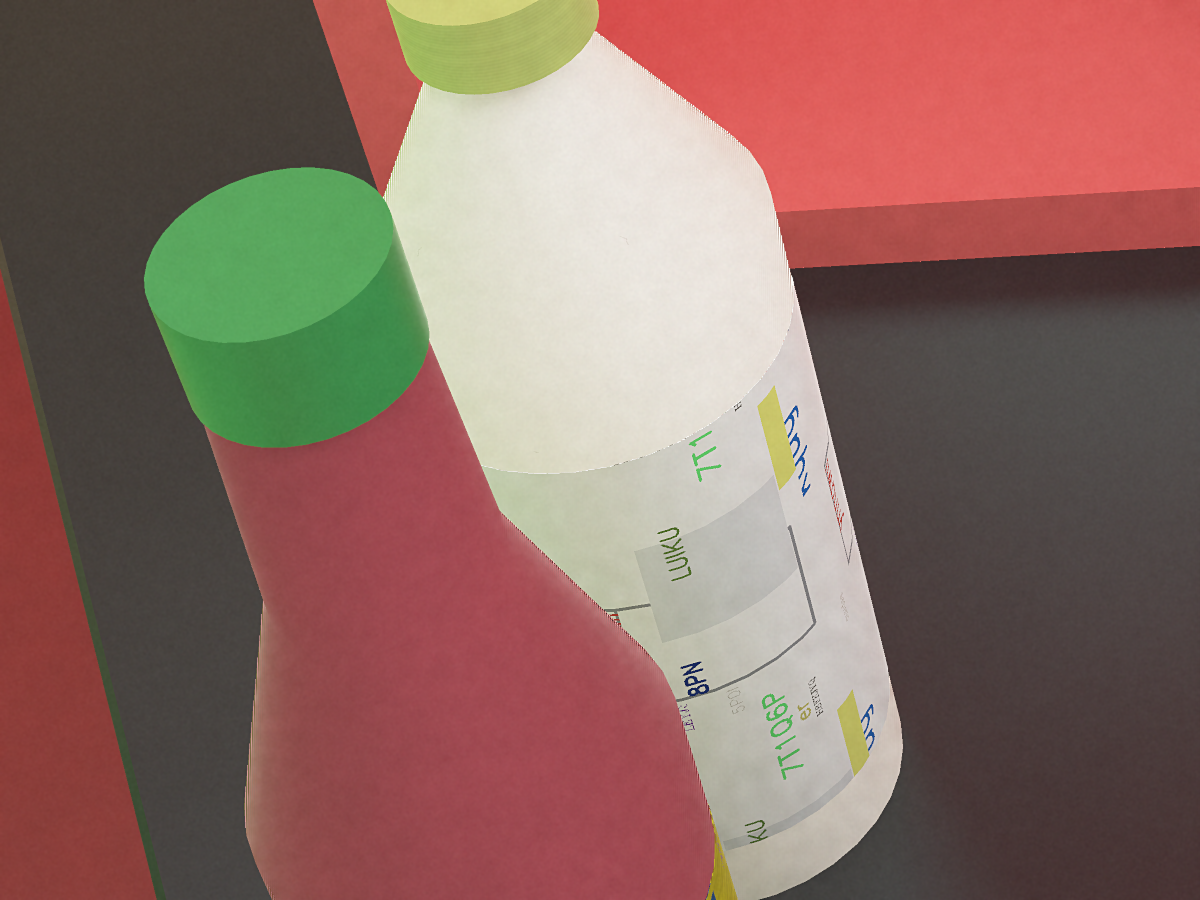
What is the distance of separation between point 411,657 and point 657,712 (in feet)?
0.143

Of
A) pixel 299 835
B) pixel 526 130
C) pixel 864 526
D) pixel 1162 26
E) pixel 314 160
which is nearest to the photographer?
pixel 299 835

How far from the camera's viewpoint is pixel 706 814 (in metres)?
0.498

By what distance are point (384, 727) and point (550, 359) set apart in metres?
0.110

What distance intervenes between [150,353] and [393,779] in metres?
0.335

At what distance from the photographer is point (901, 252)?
74.8 cm

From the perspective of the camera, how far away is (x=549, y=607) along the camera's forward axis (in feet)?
1.527

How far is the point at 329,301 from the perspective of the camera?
0.419 meters

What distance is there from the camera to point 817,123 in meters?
0.763

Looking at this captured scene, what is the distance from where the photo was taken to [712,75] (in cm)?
78.2

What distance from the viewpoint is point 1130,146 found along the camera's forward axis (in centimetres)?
73.7

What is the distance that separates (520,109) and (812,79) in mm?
238

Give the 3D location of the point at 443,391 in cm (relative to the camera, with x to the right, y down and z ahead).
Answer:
(-1.9, -0.7, 44.2)

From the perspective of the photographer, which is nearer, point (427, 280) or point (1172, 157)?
point (427, 280)

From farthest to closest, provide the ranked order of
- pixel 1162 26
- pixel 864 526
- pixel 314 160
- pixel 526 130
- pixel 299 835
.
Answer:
pixel 314 160
pixel 1162 26
pixel 864 526
pixel 526 130
pixel 299 835

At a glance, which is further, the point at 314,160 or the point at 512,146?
the point at 314,160

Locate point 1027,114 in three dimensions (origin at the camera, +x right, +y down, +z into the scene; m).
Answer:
(0.087, -0.068, 0.750)

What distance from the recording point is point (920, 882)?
2.088ft

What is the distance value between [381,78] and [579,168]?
0.642 ft

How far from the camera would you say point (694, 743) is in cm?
61.2

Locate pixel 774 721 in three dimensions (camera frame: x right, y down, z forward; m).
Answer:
(0.029, 0.045, 0.614)

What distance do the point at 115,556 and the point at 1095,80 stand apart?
22.2cm
